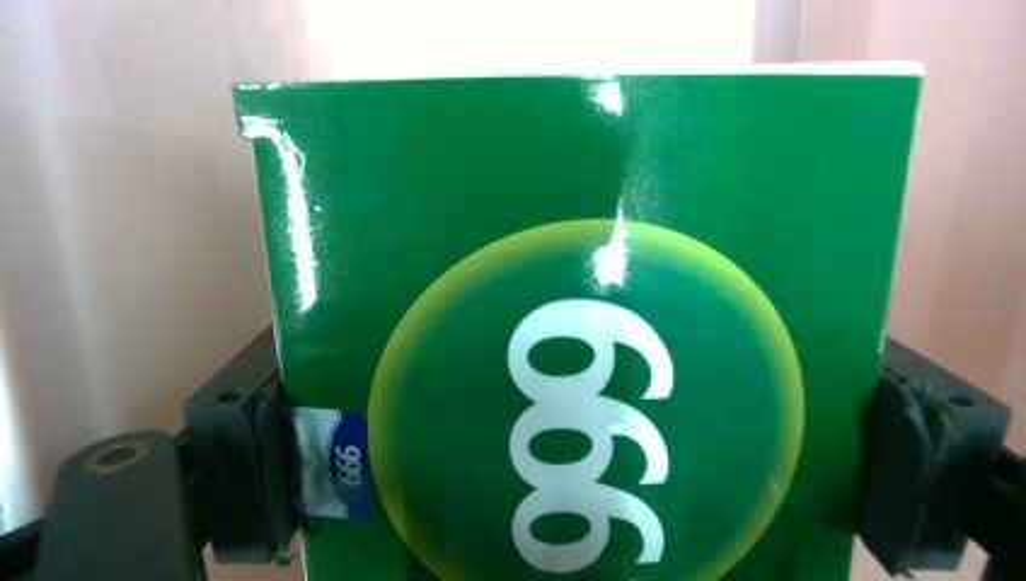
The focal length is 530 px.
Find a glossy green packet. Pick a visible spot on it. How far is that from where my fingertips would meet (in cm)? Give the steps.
Where the fingertips would meet: pixel (553, 320), depth ≈ 11.2 cm
Glossy green packet: pixel (581, 252), depth ≈ 6.4 cm
Forward = object depth - fingertip depth = 6.4 - 11.2 = -4.8 cm
Right of the fingertips ≈ 0.0 cm
Down from the fingertips ≈ -1.1 cm
Distance = √(forward² + right² + down²) = √((-4.8)² + 0.0² + (-1.1)²) = 4.9 cm
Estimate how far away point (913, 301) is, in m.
0.190
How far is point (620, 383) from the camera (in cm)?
6.8
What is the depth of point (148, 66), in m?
0.159
